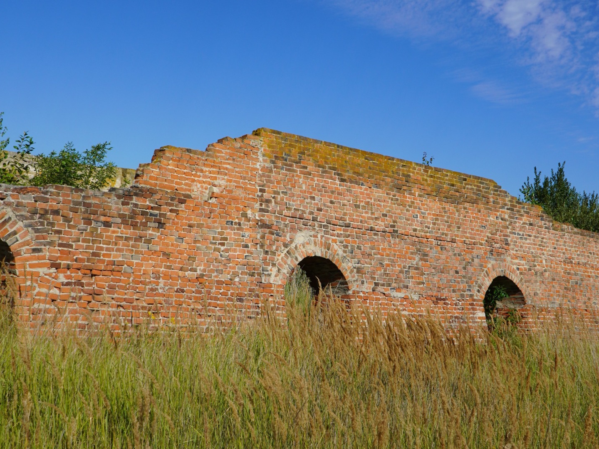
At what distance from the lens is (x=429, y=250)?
10091 millimetres

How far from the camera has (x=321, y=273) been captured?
9.35 metres

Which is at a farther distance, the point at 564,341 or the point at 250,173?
the point at 250,173

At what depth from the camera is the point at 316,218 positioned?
8.72m

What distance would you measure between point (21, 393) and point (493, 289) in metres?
10.7

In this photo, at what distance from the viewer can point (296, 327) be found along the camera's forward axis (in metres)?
4.75

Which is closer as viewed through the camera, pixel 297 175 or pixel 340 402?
pixel 340 402

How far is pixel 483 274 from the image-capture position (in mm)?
10835

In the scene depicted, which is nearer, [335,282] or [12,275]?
[12,275]

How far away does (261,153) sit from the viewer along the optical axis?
8366mm

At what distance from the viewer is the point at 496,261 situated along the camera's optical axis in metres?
11.1

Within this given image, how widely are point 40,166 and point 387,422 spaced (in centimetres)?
1201

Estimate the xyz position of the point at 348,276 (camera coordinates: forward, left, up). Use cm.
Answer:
(892, -89, -93)

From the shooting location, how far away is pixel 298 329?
498 cm

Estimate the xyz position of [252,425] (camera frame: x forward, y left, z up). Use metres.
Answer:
(3.55, 0.34, -1.44)

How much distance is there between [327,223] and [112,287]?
3781mm

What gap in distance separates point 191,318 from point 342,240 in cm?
460

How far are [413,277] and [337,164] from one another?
107 inches

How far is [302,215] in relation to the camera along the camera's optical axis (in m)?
8.55

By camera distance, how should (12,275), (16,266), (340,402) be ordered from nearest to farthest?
(340,402) → (12,275) → (16,266)

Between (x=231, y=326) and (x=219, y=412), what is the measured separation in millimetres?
1580

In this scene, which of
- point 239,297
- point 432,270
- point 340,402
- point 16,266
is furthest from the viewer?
point 432,270

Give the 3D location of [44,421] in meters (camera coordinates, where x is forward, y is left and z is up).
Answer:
(3.27, 1.69, -1.31)
